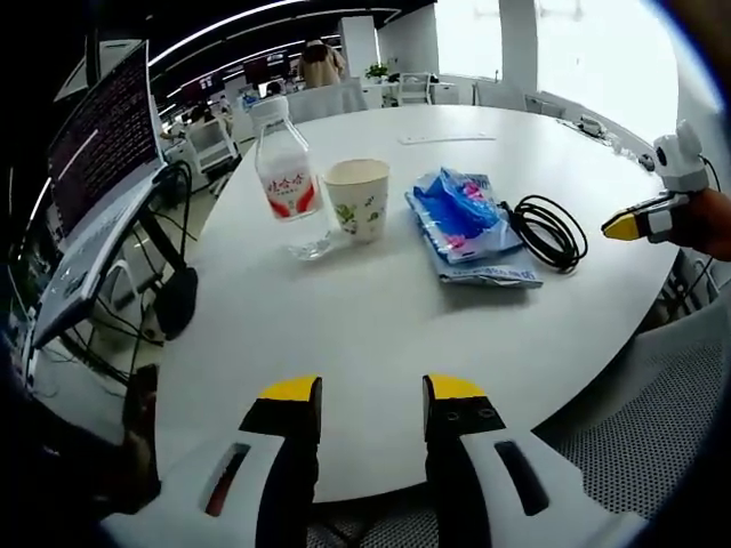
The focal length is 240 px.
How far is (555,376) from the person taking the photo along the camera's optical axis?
0.479 feet

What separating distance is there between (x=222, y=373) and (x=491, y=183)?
18.24 inches

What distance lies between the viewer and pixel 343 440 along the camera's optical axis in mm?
141

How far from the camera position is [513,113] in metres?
0.93

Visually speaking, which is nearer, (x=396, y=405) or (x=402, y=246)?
(x=396, y=405)

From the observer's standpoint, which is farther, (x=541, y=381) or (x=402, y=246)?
(x=402, y=246)

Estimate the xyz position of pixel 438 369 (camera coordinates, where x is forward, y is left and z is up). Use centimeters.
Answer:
(17.2, -5.1, -7.6)

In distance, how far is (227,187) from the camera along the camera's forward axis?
480 mm

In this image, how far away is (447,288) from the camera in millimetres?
224

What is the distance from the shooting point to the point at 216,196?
2308mm

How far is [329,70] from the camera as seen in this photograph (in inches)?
73.60

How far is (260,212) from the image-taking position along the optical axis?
36.2 centimetres

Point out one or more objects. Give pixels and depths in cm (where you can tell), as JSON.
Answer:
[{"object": "thin white strip", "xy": [446, 138], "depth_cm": 53.9}, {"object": "coiled black cable", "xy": [548, 228]}, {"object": "round white table", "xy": [377, 321], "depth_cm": 20.8}, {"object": "grey mesh chair", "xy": [657, 438]}, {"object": "clear water bottle", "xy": [286, 172]}, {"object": "paper cup", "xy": [358, 196], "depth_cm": 22.8}]

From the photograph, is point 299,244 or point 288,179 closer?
point 288,179

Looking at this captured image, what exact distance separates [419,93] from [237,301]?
368.4cm

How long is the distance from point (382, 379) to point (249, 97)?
12.293 ft

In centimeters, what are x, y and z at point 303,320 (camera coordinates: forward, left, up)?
(21.6, 6.4, -4.5)

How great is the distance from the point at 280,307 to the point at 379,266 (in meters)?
0.11
